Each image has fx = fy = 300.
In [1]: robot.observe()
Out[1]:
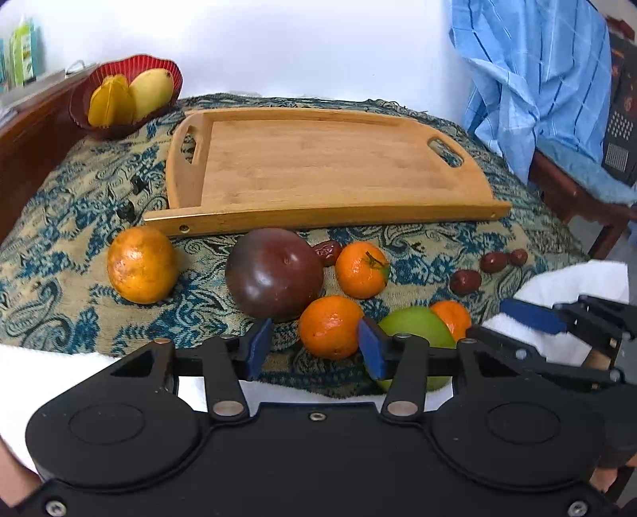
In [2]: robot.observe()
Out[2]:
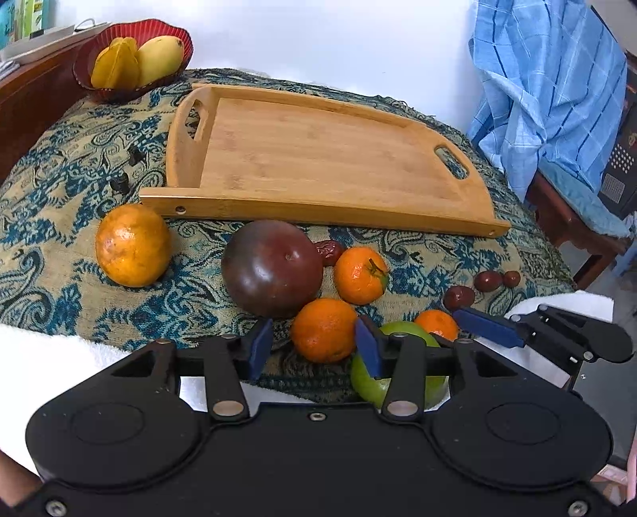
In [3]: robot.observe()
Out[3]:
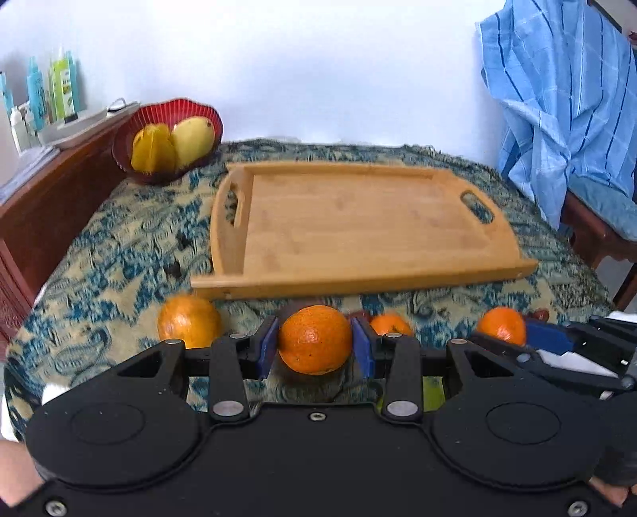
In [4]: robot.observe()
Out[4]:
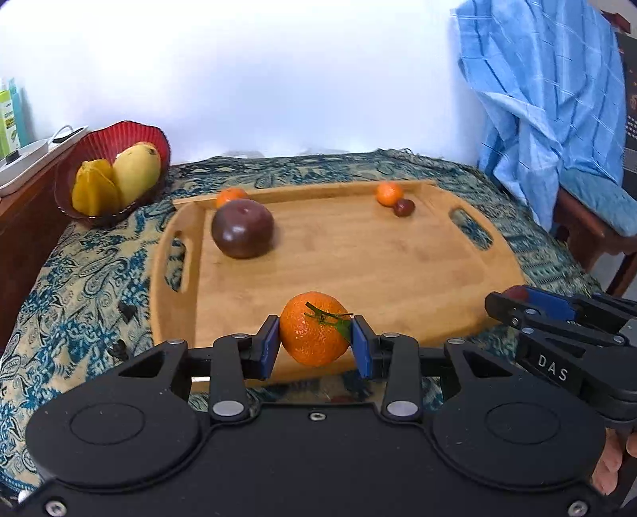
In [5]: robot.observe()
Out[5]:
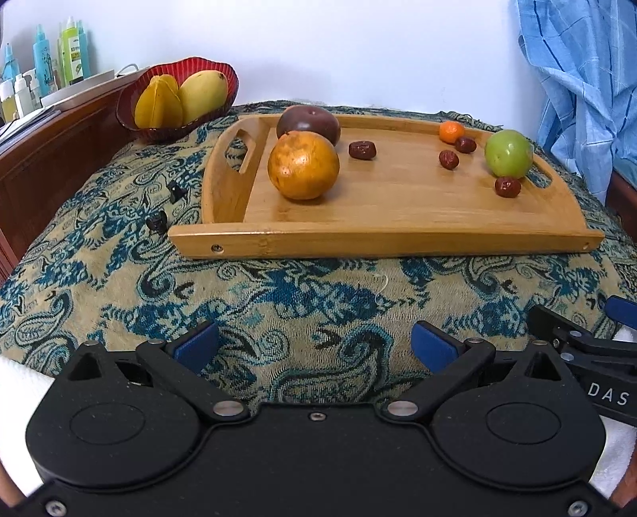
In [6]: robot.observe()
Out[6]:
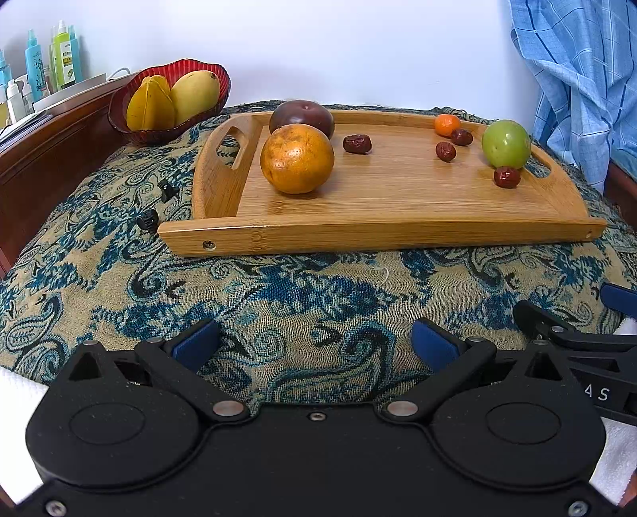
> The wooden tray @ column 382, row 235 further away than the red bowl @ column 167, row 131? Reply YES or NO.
NO
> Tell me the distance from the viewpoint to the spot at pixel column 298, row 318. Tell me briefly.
Around 0.151 metres.
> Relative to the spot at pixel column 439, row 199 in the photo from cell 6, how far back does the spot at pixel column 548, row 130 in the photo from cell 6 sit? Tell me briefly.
Estimated 0.321 metres.
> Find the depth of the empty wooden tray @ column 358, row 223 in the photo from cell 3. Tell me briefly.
0.355 metres.
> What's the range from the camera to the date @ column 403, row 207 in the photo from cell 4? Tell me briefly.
About 0.363 metres from the camera.
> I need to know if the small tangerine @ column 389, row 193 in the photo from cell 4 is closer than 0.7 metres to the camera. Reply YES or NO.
YES
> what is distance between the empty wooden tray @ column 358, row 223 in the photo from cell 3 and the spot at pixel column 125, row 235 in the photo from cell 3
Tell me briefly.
My estimate is 0.302 metres.
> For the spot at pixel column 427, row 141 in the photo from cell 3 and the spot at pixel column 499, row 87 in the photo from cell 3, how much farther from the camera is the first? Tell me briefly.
0.181 metres farther.
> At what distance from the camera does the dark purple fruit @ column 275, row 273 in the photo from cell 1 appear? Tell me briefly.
0.176 metres.
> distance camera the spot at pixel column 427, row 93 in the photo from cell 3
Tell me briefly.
Close to 0.657 metres.
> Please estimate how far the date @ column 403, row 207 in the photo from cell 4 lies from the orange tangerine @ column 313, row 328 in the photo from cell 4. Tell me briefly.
Looks like 0.274 metres.
